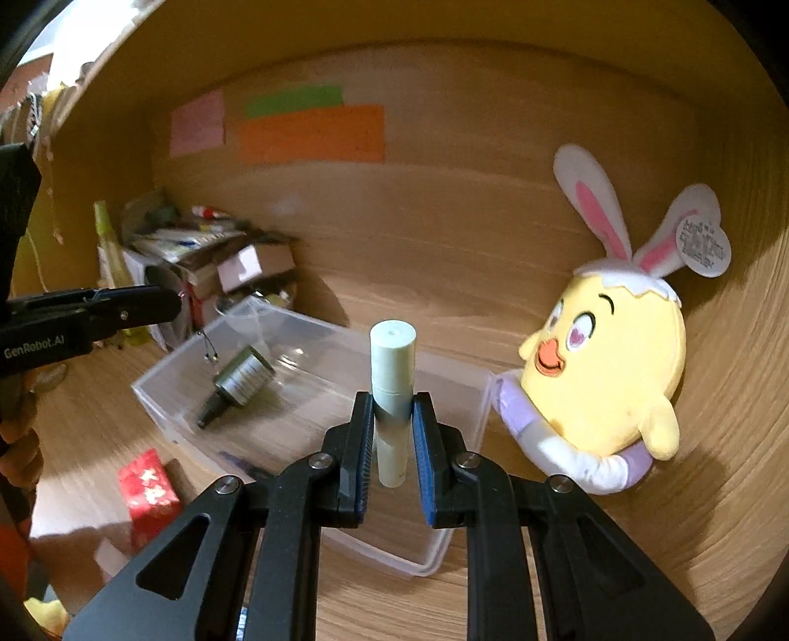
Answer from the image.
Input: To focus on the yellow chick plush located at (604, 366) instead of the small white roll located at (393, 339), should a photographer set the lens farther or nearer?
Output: farther
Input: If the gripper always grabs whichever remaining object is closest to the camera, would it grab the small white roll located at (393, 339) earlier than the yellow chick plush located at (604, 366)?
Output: yes
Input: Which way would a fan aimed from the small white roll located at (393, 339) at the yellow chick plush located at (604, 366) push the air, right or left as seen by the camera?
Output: right
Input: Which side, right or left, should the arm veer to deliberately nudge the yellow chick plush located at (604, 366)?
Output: right
